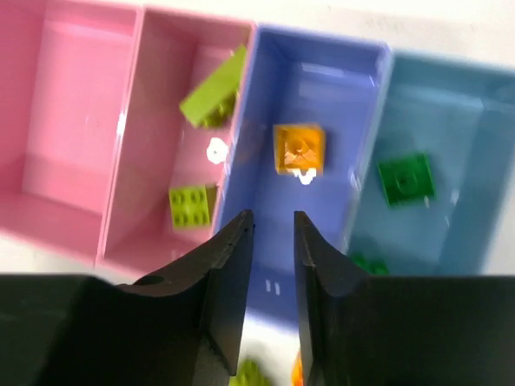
**which way to nudge the arm for the light blue bin at (460, 112), left or right**
right

**Is the green brick at (406, 176) right of the gripper or left of it?**
right

**What is the distance between the camera and the small orange-yellow lego at (300, 143), in cm? Round it. Digits only.**
24

**how much further forward from the fingertips to the green brick at (406, 176)
Measure in cm. Round it. Digits only.**
6

**What's the along-axis gap between the gripper tips and the light blue bin at (460, 112), in cm? Round it. Digits only.**
10

**In order to align with the small orange-yellow lego at (300, 143), should the arm translate left or right?**
right

